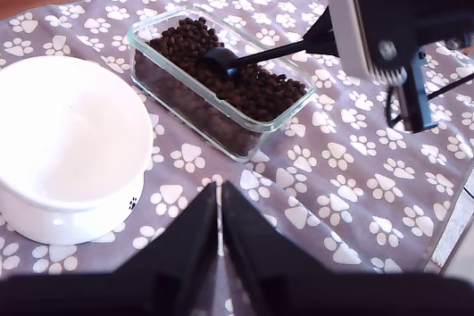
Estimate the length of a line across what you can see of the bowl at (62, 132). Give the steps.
Real size ≈ 15.1 cm
Edge pixels: (33, 57), (102, 235)
Size in the image = √((102 - 33)² + (235 - 57)²) = 191 px
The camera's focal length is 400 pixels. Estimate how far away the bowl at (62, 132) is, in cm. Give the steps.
Distance from the camera = focal length · real size / size in the image = 400 · 15.1 / 191 = 31.6 cm
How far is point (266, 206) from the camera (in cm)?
36.9
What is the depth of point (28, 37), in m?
0.473
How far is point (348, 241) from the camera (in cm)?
36.3
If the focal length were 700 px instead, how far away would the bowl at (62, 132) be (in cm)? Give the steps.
Distance from the camera = focal length · real size / size in the image = 700 · 15.1 / 191 = 55.3 cm
